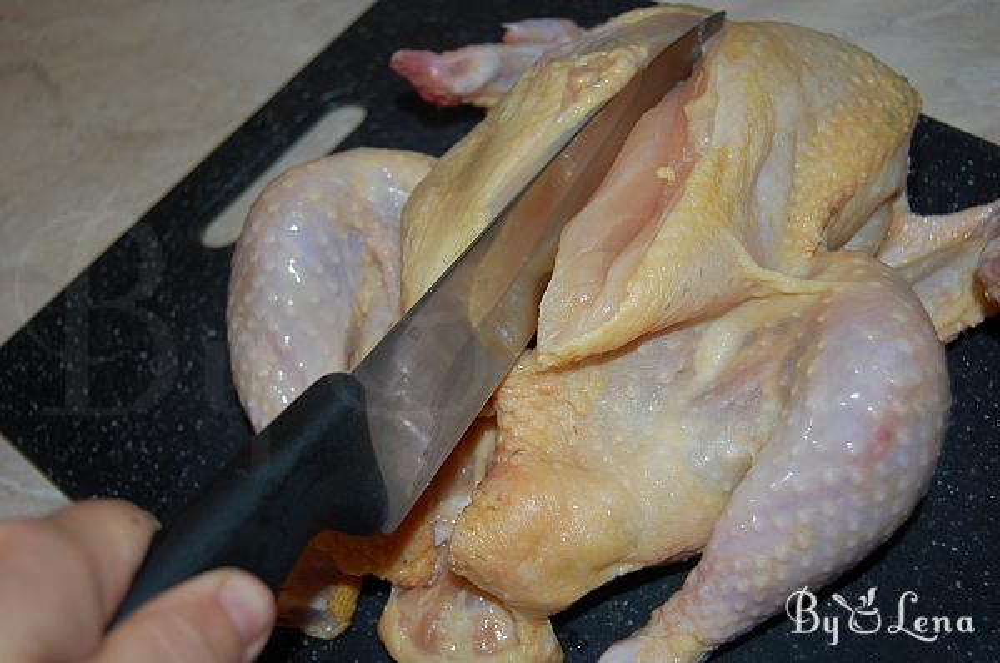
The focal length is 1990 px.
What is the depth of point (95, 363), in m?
0.765
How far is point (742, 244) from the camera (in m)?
0.619
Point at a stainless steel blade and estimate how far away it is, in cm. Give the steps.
Position in the image: (495, 292)
Endpoints: (385, 527), (720, 12)
Apparent span = sqrt((720 - 385)^2 + (527 - 12)^2) = 614 px
Actual span: about 19.0 cm
Depth = focal length * actual span / apparent span = 1990 * 19.0 / 614 = 61.6 cm
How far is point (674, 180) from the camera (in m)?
0.630
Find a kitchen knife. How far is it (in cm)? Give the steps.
Position in the image: (405, 377)
Endpoints: (115, 622), (720, 12)
Apparent span = sqrt((720 - 115)^2 + (622 - 12)^2) = 859 px
Actual span: about 25.7 cm
Depth = focal length * actual span / apparent span = 1990 * 25.7 / 859 = 59.5 cm
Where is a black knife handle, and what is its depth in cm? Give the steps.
Position in the image: (277, 497)
Endpoints: (114, 620), (367, 427)
Apparent span = sqrt((367 - 114)^2 + (620 - 427)^2) = 318 px
Actual span: about 8.7 cm
Depth = focal length * actual span / apparent span = 1990 * 8.7 / 318 = 54.4 cm
